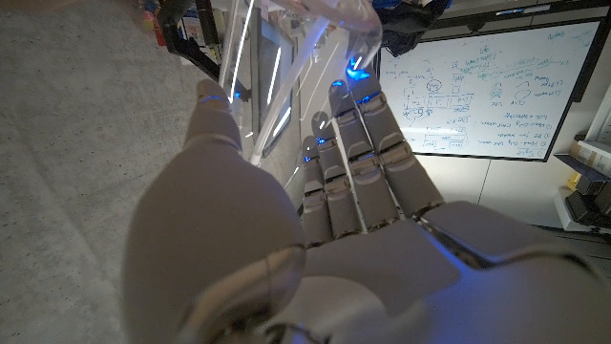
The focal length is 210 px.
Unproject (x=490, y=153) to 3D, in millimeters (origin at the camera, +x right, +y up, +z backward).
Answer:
(1389, 203, -1599)

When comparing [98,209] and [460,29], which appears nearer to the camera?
[98,209]

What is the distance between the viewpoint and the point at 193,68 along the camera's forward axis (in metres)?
1.071

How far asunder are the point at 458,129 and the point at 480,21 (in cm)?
62.8

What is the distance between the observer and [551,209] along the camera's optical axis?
5.873ft

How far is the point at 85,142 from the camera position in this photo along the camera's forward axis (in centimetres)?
71.3

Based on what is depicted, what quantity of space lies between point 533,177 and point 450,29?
1.335 m

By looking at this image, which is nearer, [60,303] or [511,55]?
[60,303]

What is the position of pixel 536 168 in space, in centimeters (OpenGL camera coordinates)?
(186.7, 10.4, -172.0)

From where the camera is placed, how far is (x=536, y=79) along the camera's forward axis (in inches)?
52.86

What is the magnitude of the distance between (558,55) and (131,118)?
89.89 inches

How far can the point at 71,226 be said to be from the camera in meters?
0.702

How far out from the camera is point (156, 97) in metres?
0.912

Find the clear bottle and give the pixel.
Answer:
(305, 47)

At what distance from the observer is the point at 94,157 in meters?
0.737

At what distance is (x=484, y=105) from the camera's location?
4.899 feet

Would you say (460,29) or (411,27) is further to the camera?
(460,29)

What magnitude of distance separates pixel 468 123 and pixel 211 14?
70.27 inches
